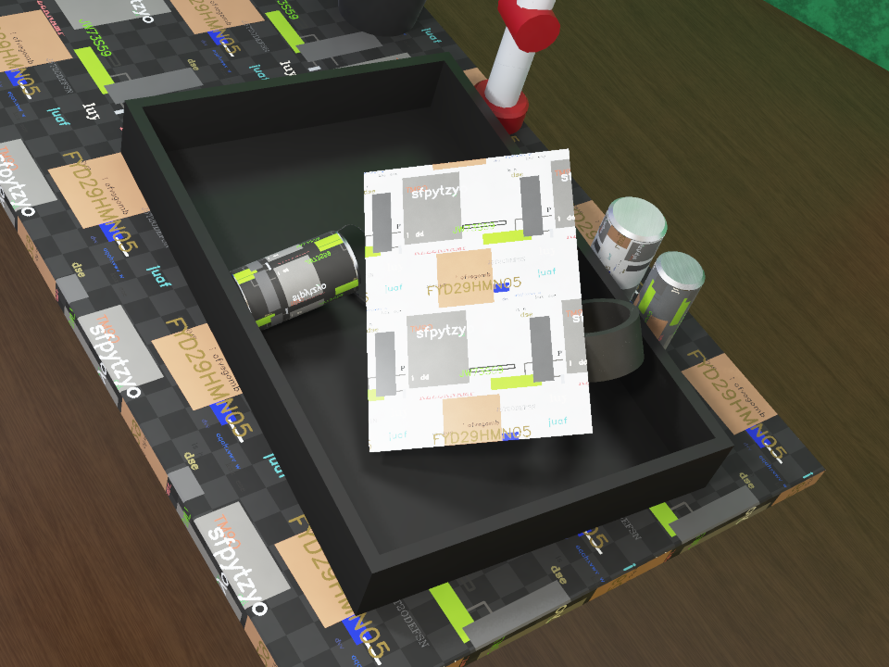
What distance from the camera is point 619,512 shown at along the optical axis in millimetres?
1276

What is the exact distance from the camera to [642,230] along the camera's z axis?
138.2 centimetres

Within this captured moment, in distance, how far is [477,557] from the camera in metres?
1.19

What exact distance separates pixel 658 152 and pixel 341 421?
2062mm

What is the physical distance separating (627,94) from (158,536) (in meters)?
1.71

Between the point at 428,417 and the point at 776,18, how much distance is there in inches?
109.71

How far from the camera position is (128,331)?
1.29 metres

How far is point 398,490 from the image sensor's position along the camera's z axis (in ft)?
4.08

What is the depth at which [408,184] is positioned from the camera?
4.389ft

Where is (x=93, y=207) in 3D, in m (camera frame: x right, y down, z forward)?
(-0.369, -0.133, 1.385)

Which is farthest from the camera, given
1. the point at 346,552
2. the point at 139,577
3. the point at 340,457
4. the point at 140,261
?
the point at 139,577

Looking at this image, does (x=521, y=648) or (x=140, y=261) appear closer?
(x=140, y=261)

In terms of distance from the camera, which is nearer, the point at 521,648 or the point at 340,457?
the point at 340,457

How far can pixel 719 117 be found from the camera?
3327 mm

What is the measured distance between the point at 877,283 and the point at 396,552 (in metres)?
2.22

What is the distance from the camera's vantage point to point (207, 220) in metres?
1.41

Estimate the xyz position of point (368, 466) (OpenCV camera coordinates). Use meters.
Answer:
(-0.073, 0.126, 1.254)

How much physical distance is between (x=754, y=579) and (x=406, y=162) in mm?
1269

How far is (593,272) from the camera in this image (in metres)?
1.40

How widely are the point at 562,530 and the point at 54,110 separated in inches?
28.70

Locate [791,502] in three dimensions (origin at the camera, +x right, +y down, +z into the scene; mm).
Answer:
(677, 330, 2576)

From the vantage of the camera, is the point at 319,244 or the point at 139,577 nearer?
the point at 319,244

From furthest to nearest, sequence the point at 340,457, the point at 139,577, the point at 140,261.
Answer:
the point at 139,577 → the point at 140,261 → the point at 340,457
